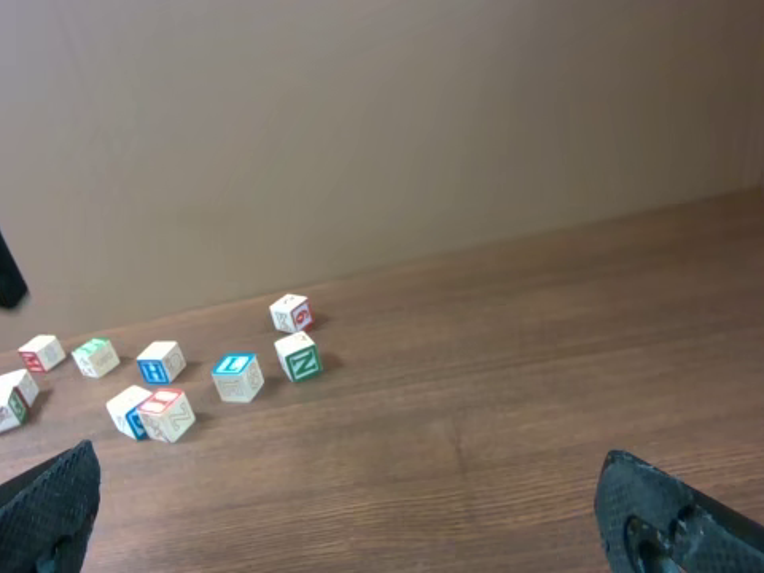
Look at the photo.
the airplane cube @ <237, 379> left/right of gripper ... Left
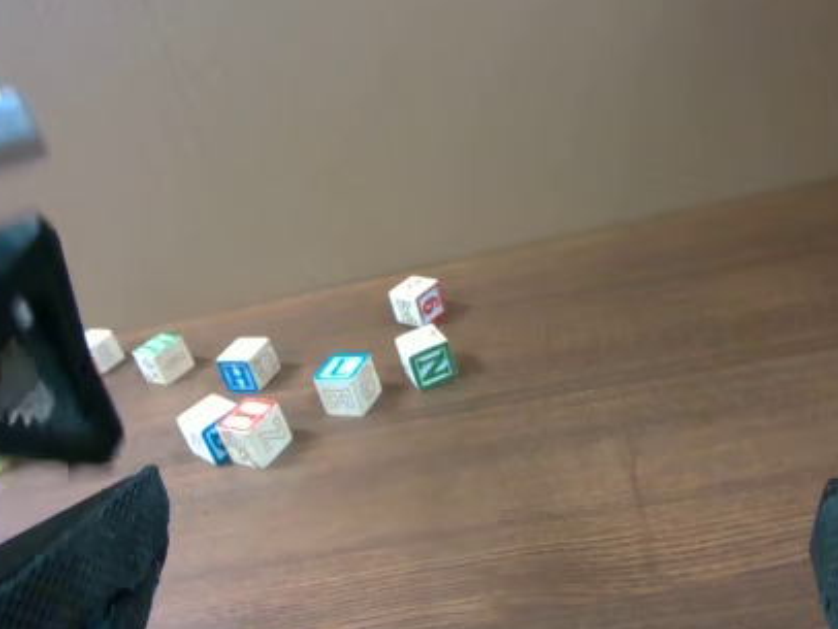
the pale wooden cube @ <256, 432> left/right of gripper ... Left
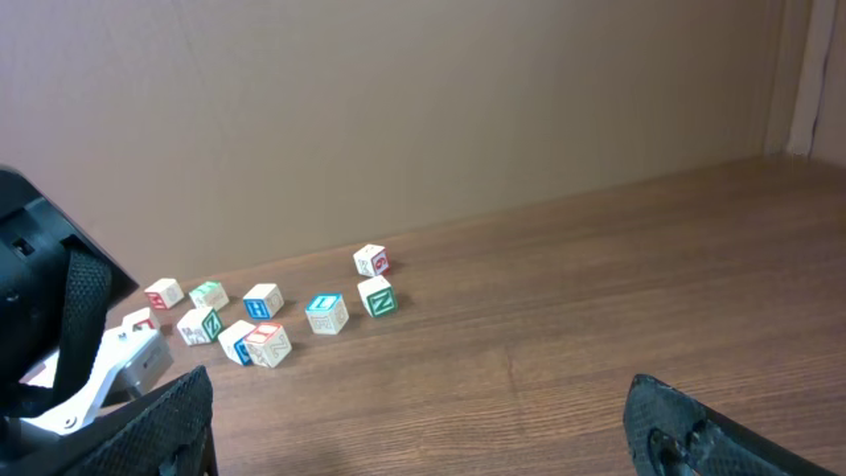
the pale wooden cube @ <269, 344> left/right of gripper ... Left
